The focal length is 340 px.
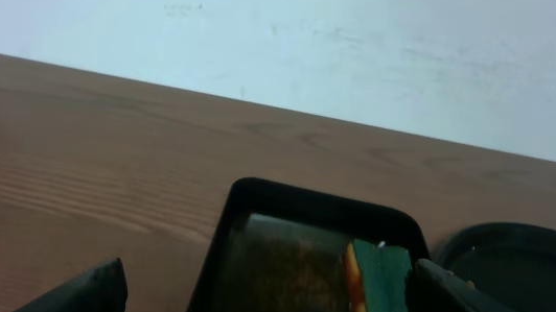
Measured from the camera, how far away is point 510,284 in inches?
13.43

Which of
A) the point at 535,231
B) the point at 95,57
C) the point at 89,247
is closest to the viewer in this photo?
the point at 89,247

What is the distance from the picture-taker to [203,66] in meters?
0.57

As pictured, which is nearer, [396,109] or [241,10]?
[241,10]

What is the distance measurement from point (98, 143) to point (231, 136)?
17.4 cm

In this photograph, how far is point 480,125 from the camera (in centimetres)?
60.9

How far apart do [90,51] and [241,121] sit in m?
0.29

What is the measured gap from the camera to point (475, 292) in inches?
2.90

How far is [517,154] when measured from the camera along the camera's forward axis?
63.8 cm

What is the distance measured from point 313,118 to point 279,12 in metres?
0.18

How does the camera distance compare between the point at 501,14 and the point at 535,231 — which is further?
the point at 501,14

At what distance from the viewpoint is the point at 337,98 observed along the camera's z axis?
592 millimetres

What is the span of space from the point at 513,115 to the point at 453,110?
106 millimetres

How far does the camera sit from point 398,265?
0.29m

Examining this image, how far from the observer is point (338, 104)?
1.961ft

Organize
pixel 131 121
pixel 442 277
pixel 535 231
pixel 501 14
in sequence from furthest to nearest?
1. pixel 501 14
2. pixel 131 121
3. pixel 535 231
4. pixel 442 277

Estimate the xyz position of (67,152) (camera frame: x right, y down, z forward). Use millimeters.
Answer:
(-243, -4, 382)

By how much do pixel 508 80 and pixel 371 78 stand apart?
22.4 cm

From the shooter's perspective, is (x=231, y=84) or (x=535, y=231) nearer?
(x=535, y=231)

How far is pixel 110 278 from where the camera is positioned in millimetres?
88

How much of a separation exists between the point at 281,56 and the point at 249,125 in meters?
0.13

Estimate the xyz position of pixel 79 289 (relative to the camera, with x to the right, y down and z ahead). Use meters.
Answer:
(-0.044, 0.030, 0.073)

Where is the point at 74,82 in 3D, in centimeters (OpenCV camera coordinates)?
(-32.9, -11.9, 53.6)
